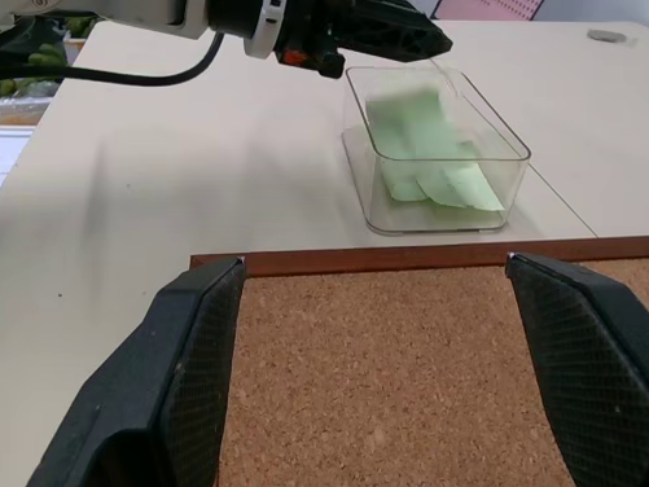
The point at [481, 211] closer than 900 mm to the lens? yes
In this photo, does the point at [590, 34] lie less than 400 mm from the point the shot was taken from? no
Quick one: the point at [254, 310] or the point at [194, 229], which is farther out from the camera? the point at [194, 229]
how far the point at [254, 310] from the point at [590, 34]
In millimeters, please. about 746 mm
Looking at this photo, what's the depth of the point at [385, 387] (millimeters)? about 252 mm
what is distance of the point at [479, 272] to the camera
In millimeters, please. about 326 mm
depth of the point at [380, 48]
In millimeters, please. about 283 mm
